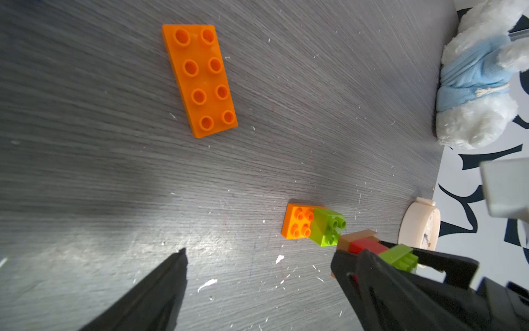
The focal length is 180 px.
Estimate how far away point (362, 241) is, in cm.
14.6
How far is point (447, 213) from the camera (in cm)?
51.3
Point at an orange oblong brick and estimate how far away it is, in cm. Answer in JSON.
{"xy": [191, 42], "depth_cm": 11.3}
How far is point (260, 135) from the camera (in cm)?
16.3
